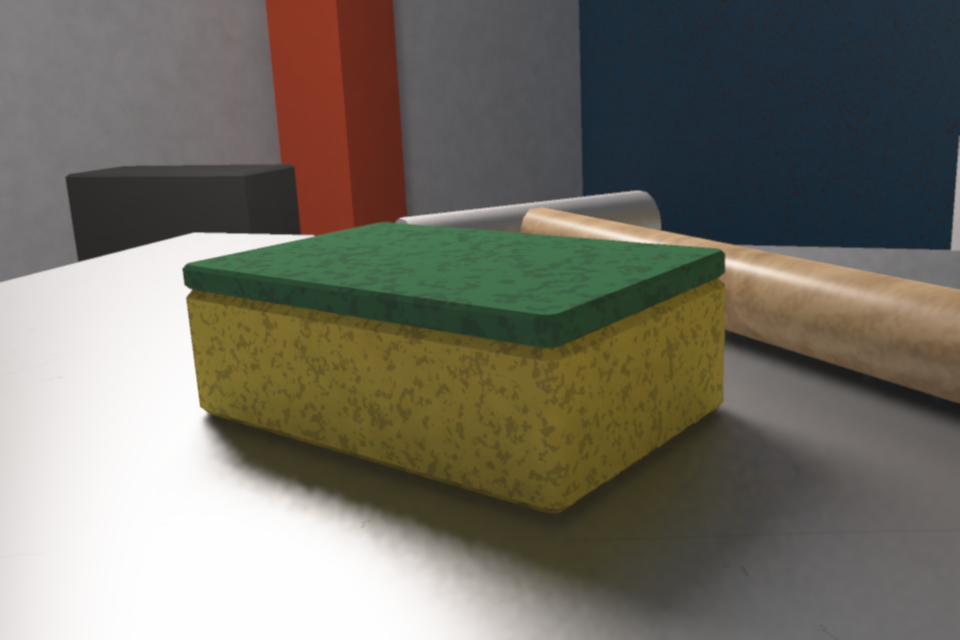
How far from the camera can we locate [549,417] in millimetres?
168

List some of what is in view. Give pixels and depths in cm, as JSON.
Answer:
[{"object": "sponge", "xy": [465, 351], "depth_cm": 17.6}]

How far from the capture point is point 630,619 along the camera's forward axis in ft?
0.46

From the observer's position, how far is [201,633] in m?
0.14

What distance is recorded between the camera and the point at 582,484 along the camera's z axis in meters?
0.18

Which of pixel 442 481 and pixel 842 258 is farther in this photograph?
pixel 842 258

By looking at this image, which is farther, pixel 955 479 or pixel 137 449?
pixel 137 449

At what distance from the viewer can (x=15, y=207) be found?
8.277ft

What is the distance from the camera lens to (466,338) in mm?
177

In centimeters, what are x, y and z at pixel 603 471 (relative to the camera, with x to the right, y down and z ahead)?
(2.3, 2.9, 18.2)

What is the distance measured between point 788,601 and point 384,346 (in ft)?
0.29

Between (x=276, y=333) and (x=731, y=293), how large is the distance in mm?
128

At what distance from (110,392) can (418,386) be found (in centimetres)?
11.3

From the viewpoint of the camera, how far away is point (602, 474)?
7.15 inches

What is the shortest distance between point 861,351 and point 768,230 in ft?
11.52

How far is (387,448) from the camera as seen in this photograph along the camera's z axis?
19.6cm

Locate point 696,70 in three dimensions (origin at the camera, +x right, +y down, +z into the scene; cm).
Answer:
(82.3, -94.9, 365.6)
